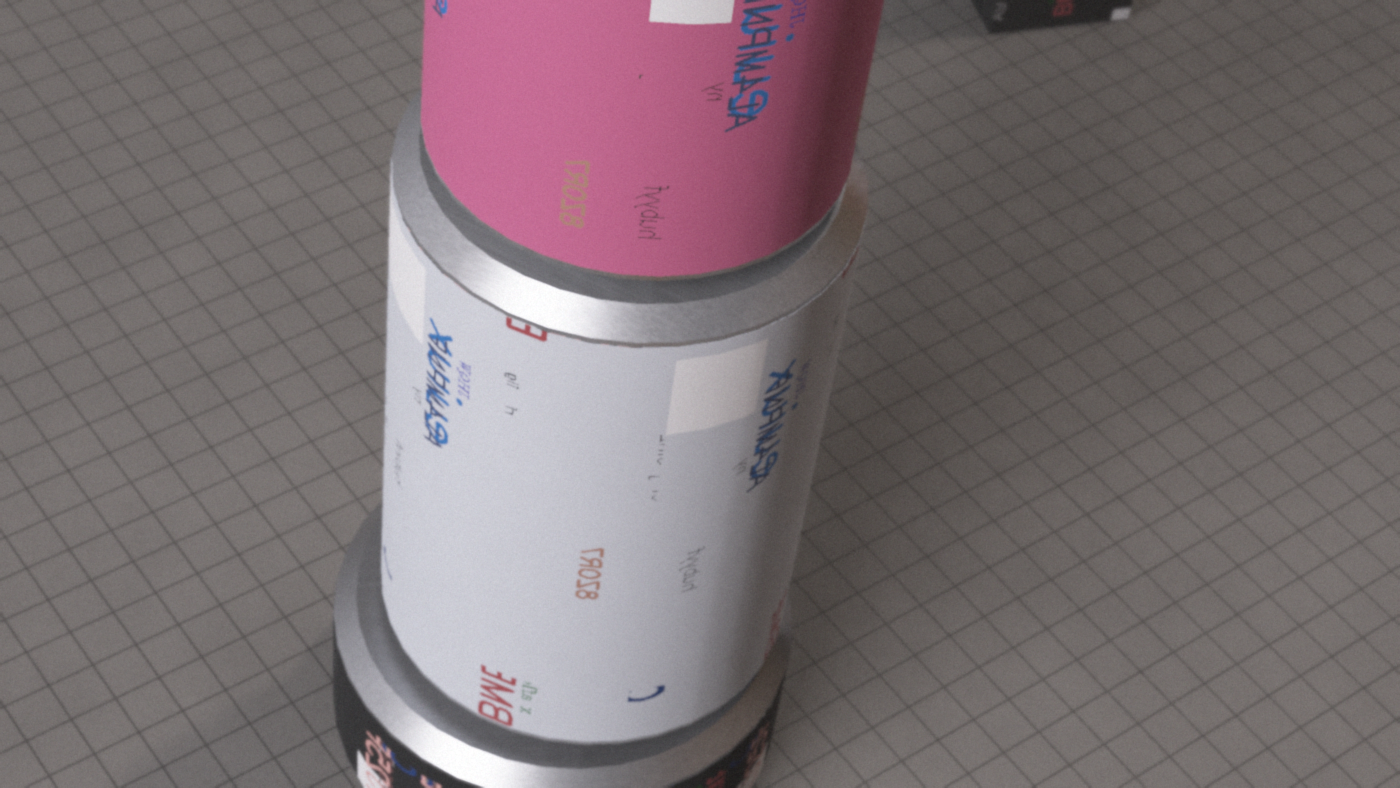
Order the can near (596, 464) and the surface at (1280, 462) by distance to the camera: which is closest?
=> can near (596, 464)
Which of the two, the surface at (687, 640) or the surface at (381, 184), is further from the camera?
=> surface at (381, 184)
How far would I have to move to get from the surface at (1280, 462) to the can near (596, 464) in a straight line? Use inches. Number only.
=> 8.8
So which is further, the surface at (632, 415) or the surface at (416, 670)?
=> surface at (416, 670)
For this image, determine the depth of the surface at (582, 658). Use inches. Number only.
=> 17.2
What is the distance between the surface at (632, 415) and the surface at (527, 248), measured point to point? Use inches. Number only.
=> 1.2
